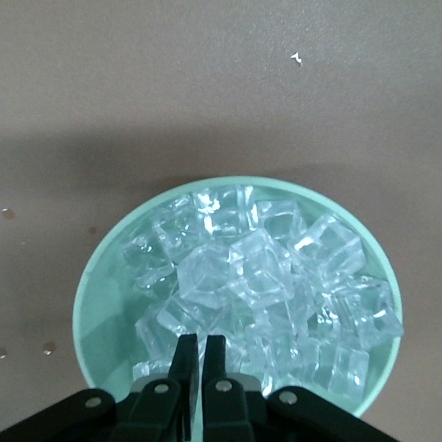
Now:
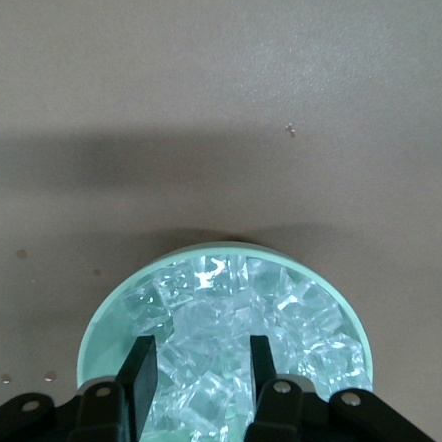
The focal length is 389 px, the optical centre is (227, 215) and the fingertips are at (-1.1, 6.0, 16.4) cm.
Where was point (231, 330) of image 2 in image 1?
[242, 278]
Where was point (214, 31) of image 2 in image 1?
out of view
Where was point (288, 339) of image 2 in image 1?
[305, 286]
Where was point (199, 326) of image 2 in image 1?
[208, 275]
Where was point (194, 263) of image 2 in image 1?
[197, 202]
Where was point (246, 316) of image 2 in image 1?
[258, 261]
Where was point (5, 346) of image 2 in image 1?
out of view
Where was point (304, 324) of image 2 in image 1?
[324, 265]
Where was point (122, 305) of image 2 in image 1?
[120, 257]
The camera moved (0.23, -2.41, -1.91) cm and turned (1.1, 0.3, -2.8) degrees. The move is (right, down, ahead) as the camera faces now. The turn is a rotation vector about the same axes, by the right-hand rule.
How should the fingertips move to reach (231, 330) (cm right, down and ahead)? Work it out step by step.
Same point in image 1: (242, 278)
Lens distortion: small
Corrected for the turn = (242, 278) rotated by (-1.1, -0.3, 2.8) degrees = (237, 286)
Parallax in y = 286 - 330 = -44 px
Pixels from centre = 286 - 215 = 71 px
Depth = (focal length × move down - pixels from centre × move ahead) / parallax = (389 × (-2.41) - 71 × (-1.91)) / (-44) = (-937.49 - (-135.61)) / (-44) = -801.88 / (-44) = 18.2 cm
Right of the camera = (x - centre x) × depth / focal length = (231 - 227) × 18.2 / 389 = 0.2 cm
Down from the camera = (y - centre y) × depth / focal length = (330 - 215) × 18.2 / 389 = 5.4 cm
From the fingertips = (right, down, depth) - fingertips = (0.2, 5.4, 18.2) - (-1.1, 6.0, 16.4) = (1.3, -0.6, 1.8) cm
Would closing now pinch that exact spot? no
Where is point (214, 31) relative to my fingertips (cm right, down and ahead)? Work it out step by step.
Same point in image 1: out of view, so can't triangulate
Estimated depth ≈ 18.6 cm
Right of the camera = (x - centre x) × depth / focal length = (214 - 227) × 18.6 / 389 = -0.6 cm
Down from the camera = (y - centre y) × depth / focal length = (31 - 215) × 18.6 / 389 = -8.8 cm
From the fingertips = (right, down, depth) - fingertips = (-0.6, -8.8, 18.6) - (-1.1, 6.0, 16.4) = (0.5, -14.8, 2.2) cm
Would closing now pinch that exact spot? no
